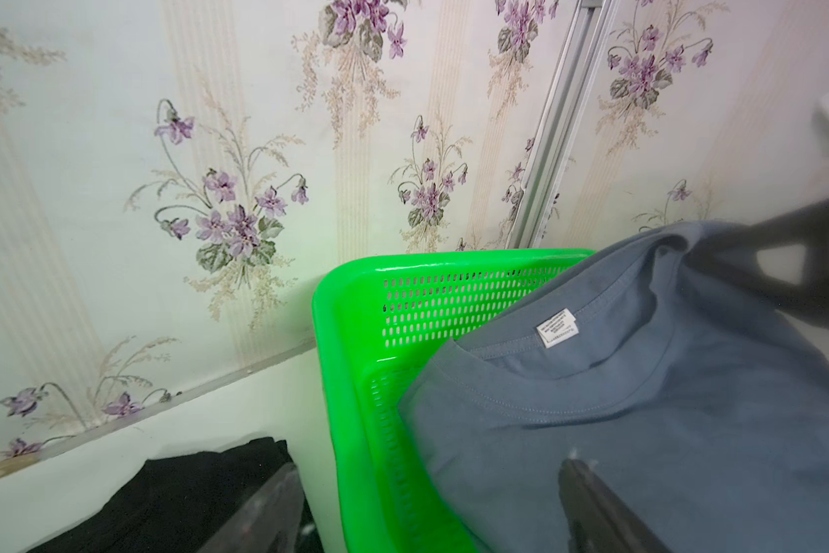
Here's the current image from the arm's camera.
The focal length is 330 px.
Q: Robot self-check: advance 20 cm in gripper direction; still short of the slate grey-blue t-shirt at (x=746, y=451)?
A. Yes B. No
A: B
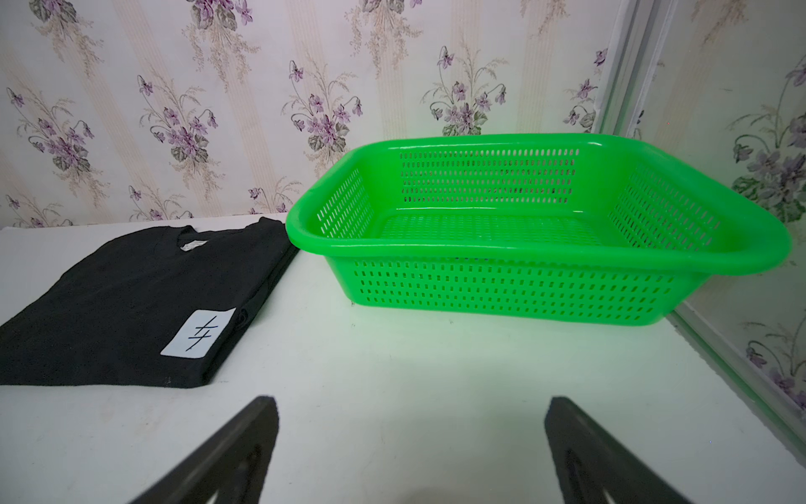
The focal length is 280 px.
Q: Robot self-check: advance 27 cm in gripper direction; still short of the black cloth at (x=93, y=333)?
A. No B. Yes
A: A
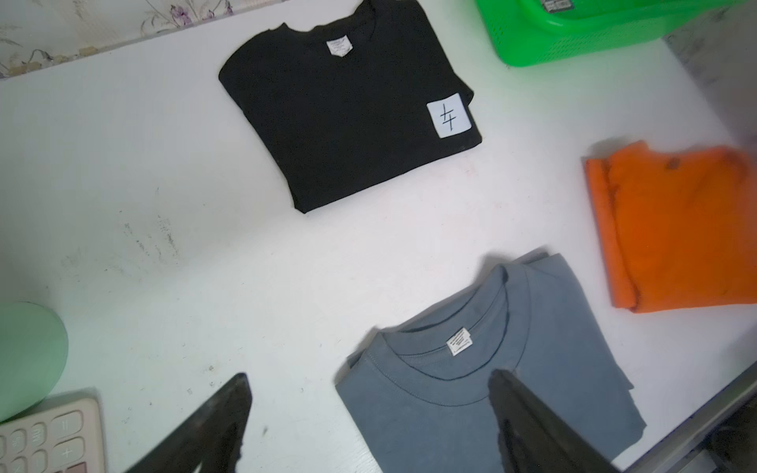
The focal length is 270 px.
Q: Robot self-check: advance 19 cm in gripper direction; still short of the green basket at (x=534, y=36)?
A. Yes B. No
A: A
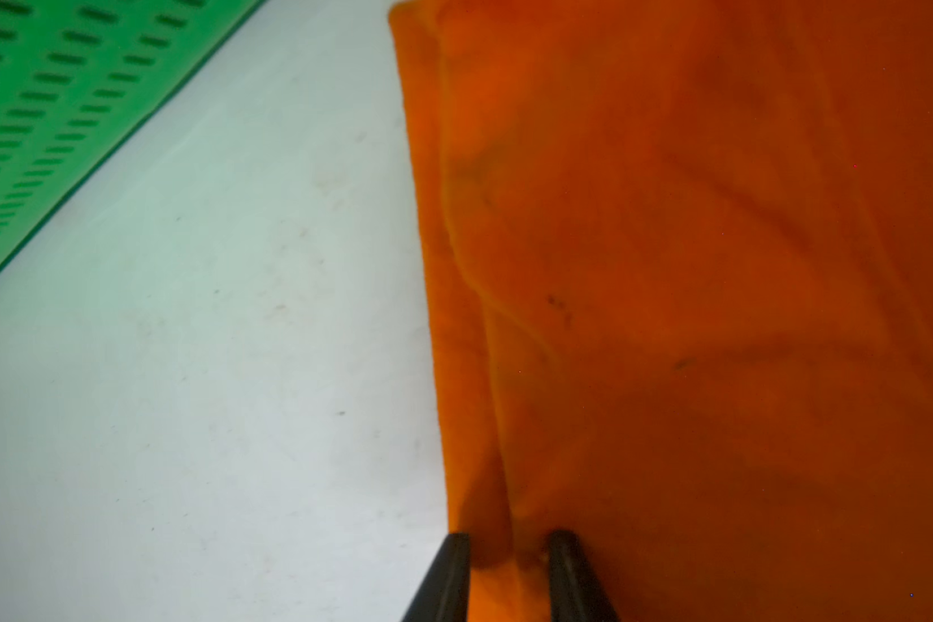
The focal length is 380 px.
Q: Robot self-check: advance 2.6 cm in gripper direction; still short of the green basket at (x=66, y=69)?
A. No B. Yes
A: B
